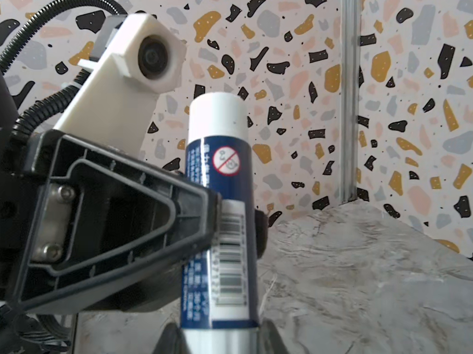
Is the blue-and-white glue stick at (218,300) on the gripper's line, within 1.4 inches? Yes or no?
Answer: Yes.
